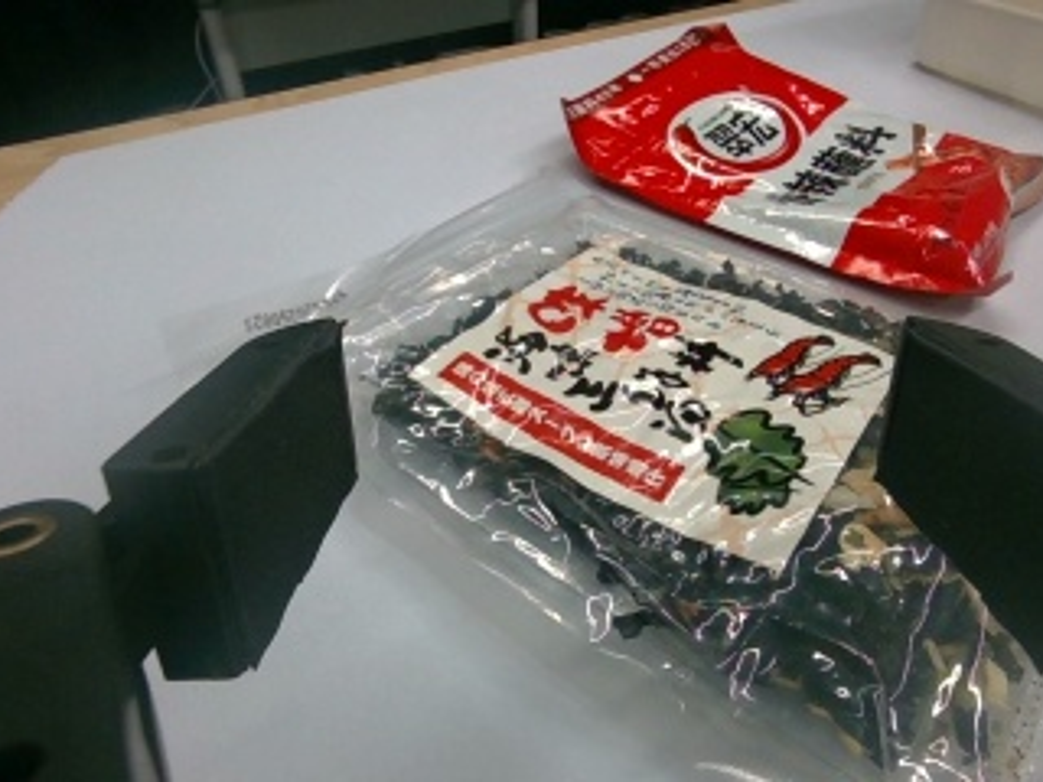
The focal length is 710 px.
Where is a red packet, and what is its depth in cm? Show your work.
Location: (806, 154)
Opposite edges: (607, 81), (1002, 245)
Size in pixels = sqrt((1002 - 607)^2 + (245 - 81)^2) = 428 px
Actual size ≈ 20.9 cm
Depth = focal length * actual size / size in pixels = 710 * 20.9 / 428 = 34.7 cm
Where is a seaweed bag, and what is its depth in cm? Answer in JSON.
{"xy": [650, 474], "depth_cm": 18.7}
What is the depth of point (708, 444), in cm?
19.1
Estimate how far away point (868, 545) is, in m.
0.165
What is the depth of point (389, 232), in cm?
30.8
